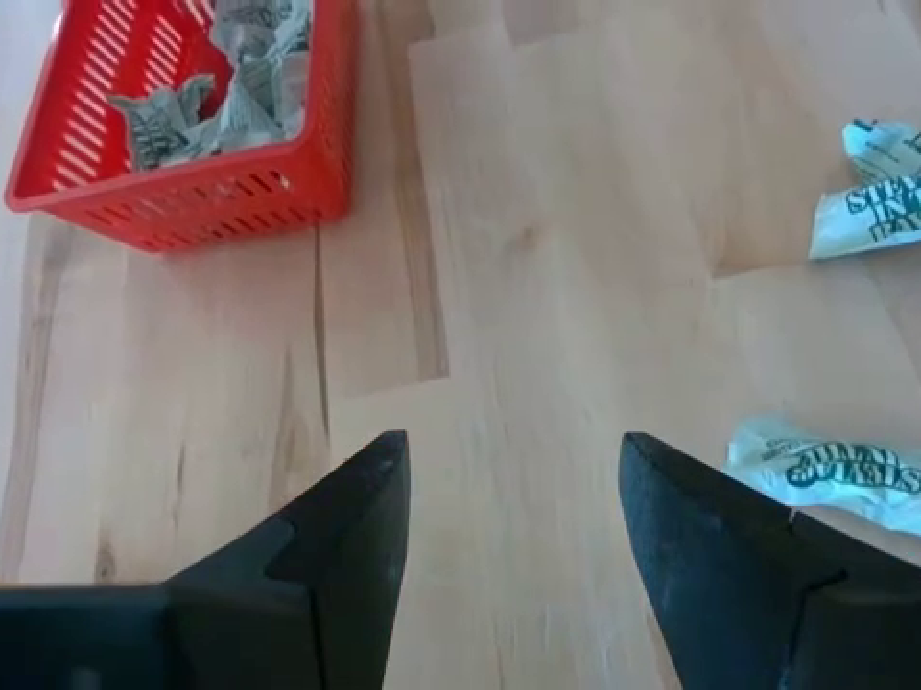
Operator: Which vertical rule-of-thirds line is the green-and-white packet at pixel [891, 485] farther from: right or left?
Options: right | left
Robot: left
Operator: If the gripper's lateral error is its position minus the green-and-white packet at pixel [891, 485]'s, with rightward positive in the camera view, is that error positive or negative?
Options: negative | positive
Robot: negative
